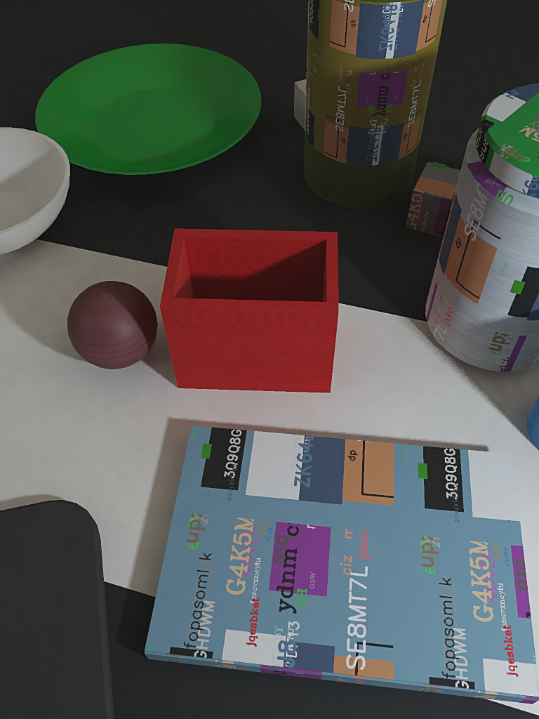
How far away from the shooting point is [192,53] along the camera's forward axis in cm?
61.3

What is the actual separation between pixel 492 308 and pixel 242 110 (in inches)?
11.89

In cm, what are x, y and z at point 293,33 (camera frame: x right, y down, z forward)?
(2.4, -32.6, 67.3)

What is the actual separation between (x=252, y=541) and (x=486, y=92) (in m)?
0.47

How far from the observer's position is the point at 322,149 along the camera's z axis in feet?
1.61

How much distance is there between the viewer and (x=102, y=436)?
0.40 meters

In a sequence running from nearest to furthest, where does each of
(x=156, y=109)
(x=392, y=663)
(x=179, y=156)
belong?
1. (x=392, y=663)
2. (x=179, y=156)
3. (x=156, y=109)

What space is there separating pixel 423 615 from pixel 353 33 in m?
0.34

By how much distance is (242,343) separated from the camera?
380 millimetres

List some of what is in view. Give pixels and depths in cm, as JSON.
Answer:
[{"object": "ball", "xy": [112, 324], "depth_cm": 38.9}, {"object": "bin", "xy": [252, 328], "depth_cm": 36.9}]

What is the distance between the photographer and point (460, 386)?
418mm

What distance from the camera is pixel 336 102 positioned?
17.81 inches

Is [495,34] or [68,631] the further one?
[495,34]

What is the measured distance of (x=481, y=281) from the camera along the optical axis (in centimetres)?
36.8

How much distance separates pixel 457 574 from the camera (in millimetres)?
336

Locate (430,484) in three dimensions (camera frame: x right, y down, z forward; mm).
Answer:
(88, 68, 365)

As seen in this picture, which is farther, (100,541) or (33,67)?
(33,67)

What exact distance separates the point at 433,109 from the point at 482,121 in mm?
280
